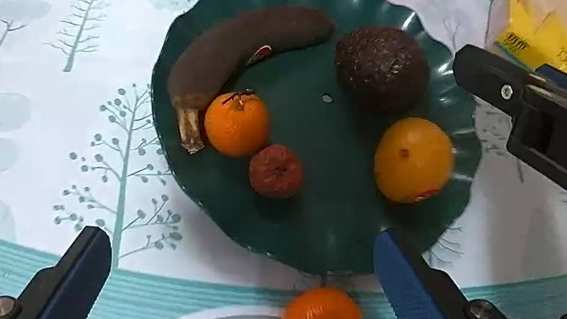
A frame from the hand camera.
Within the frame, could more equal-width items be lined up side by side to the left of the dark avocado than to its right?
yes
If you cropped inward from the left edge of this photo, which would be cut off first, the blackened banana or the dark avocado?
the blackened banana
